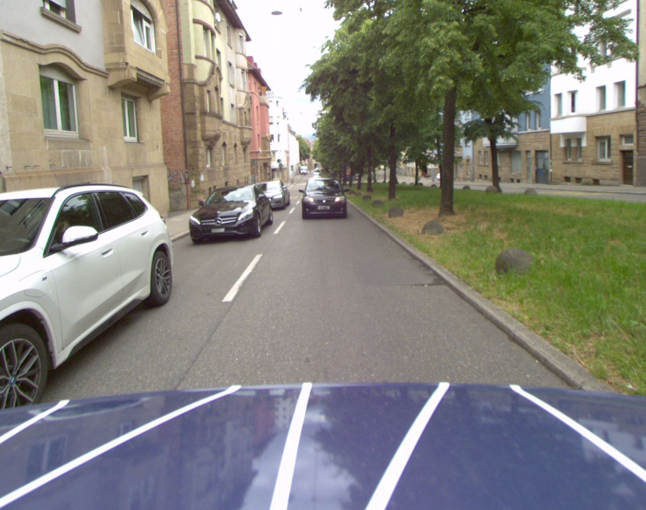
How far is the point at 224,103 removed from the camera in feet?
91.2

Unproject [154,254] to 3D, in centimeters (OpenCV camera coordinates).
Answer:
(-214, -2, 511)

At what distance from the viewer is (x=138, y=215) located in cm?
528

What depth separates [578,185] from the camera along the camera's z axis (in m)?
29.1

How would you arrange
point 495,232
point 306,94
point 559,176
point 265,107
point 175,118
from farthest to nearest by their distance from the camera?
point 265,107, point 559,176, point 175,118, point 306,94, point 495,232

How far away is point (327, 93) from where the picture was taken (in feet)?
53.5

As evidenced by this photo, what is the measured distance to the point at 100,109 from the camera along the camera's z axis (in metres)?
11.7

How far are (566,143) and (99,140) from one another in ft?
102

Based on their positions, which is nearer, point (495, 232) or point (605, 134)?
point (495, 232)

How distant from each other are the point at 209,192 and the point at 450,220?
53.7 feet

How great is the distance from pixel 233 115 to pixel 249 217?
24679 mm

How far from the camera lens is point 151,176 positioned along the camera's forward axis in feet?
50.4

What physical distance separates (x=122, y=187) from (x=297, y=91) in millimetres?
7538

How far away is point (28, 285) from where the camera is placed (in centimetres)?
300

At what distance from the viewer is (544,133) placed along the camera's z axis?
3229cm

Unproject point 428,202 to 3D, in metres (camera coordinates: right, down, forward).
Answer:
(4.13, -2.11, 16.14)

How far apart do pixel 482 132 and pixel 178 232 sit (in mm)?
13747

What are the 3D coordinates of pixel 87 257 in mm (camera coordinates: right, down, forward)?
(-2010, 14, 3423)

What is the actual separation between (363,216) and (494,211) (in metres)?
4.87

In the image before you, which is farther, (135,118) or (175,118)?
(175,118)

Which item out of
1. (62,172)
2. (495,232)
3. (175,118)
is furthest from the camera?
(175,118)

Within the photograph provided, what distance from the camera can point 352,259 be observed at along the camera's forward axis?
27.3 ft

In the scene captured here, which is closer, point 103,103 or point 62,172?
point 62,172
